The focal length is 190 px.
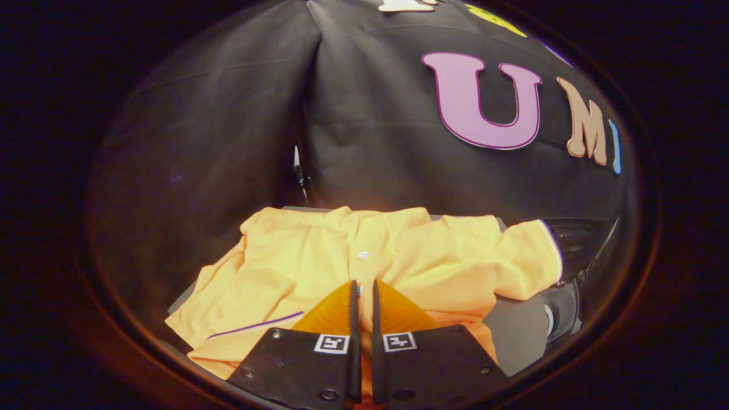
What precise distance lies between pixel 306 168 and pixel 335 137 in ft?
0.44

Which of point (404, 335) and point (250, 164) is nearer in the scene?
point (404, 335)

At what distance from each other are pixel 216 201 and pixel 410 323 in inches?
14.56

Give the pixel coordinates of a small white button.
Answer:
(363, 254)

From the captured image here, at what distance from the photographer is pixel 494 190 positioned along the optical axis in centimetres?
39.6

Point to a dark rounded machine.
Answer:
(572,267)

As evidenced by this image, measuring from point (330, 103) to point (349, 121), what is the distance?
79mm

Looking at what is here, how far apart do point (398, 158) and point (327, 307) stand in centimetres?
41.4

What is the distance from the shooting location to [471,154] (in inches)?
14.75

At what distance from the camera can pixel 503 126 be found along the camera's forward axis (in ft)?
1.00

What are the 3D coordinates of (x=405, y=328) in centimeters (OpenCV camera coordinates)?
(2.0, 7.1, 8.0)

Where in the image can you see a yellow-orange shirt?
[296, 262]

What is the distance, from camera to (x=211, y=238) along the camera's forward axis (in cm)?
26.4

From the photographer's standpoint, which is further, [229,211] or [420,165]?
[420,165]

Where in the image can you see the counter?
(515, 333)

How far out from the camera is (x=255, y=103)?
0.871 feet

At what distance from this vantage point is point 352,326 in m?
0.08

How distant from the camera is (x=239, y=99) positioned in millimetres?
228

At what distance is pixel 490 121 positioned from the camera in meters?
0.31

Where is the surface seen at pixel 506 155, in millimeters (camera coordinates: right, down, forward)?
(333, -160, 340)

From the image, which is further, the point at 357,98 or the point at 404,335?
the point at 357,98
